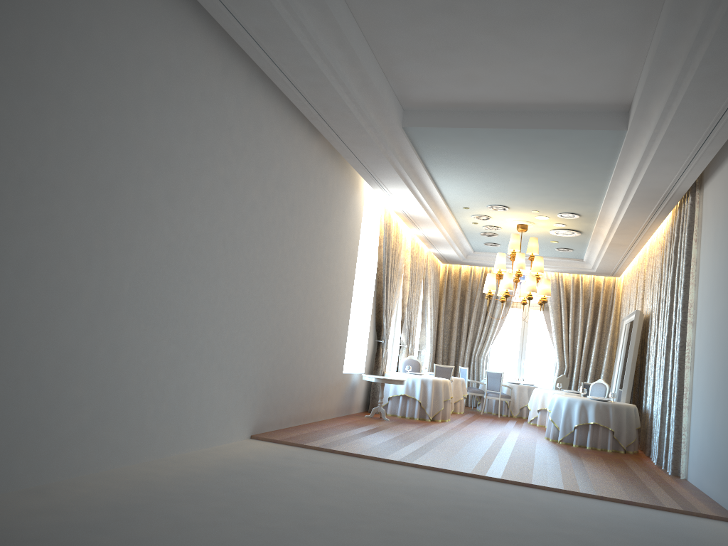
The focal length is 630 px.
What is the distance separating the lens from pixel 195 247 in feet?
20.5

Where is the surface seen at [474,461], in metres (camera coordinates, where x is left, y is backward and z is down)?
(-1.40, -7.96, 2.37)

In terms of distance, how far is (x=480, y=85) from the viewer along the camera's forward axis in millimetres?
7685

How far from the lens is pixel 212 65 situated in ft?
20.5

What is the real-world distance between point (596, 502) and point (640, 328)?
6537mm

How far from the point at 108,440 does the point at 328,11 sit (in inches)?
168

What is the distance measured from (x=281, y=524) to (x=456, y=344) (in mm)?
14623

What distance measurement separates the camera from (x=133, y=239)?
17.4 feet

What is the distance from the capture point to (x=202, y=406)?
663 centimetres

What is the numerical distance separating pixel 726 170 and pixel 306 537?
6949 millimetres

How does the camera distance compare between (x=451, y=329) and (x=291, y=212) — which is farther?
(x=451, y=329)

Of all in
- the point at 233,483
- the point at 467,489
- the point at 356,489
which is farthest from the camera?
the point at 467,489

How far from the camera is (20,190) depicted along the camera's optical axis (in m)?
4.16

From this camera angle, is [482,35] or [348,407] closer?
[482,35]

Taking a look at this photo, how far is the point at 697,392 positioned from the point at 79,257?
779cm

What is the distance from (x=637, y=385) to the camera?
43.3 feet

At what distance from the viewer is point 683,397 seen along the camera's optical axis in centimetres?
900

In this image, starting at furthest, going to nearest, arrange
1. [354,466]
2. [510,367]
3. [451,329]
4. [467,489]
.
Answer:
[510,367], [451,329], [354,466], [467,489]

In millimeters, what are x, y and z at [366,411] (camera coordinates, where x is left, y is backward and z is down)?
(-50, -12657, 2790)

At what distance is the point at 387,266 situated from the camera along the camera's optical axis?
12.9 metres

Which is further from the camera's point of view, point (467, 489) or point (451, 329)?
point (451, 329)

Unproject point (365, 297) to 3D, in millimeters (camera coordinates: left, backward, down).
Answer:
(-36, -12678, 493)

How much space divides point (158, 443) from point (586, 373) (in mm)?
14155
